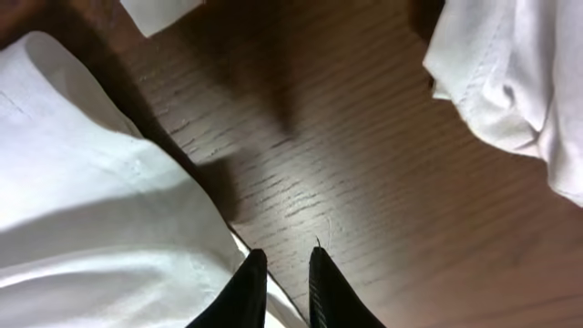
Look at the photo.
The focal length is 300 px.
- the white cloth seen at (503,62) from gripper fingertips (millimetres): 94
